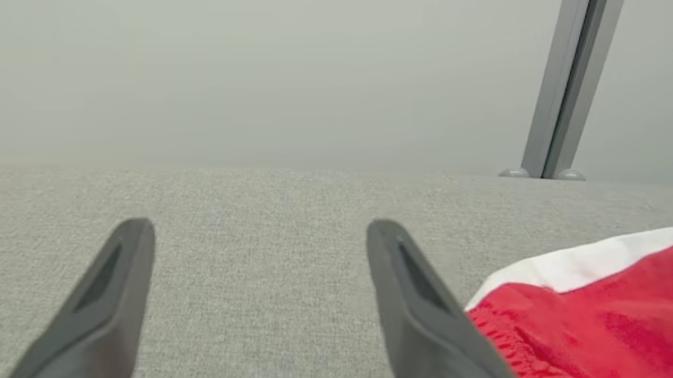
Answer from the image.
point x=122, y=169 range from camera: 43 cm
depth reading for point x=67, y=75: 73 cm
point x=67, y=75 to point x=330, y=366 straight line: 64 cm
